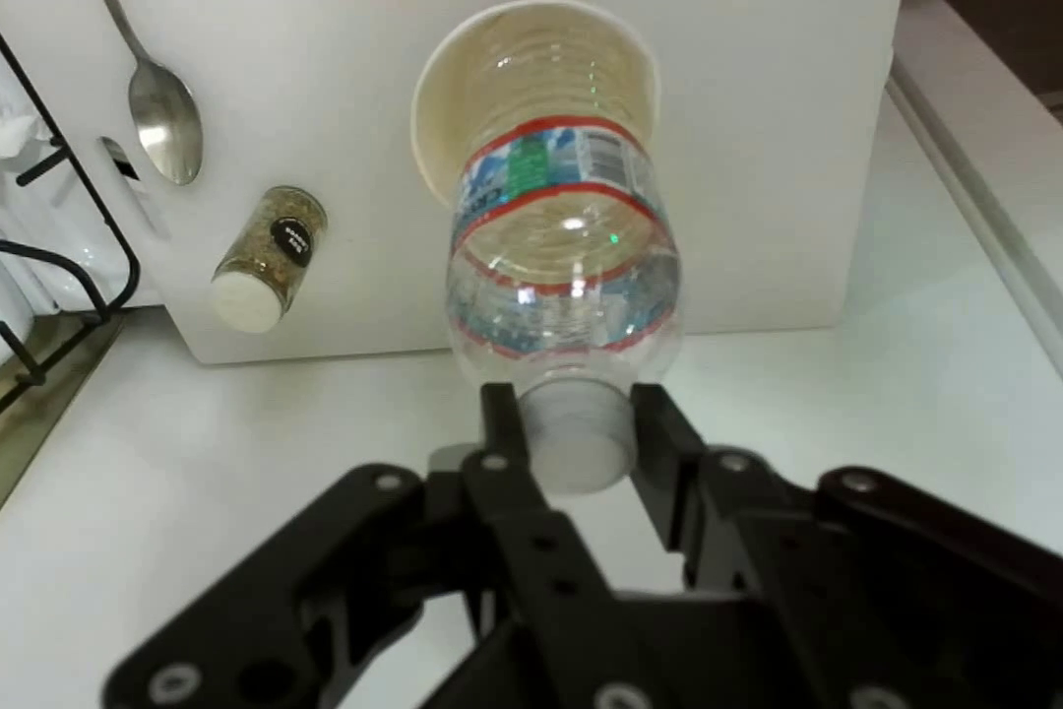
Question: Give the pixel coordinates of a spice jar.
Answer: (268, 258)

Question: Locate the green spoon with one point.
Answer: I can't see the green spoon here.

Question: I'd like the distance from the camera to the spoon.
Answer: The depth is 0.395 m.

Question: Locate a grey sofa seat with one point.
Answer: I don't see a grey sofa seat.

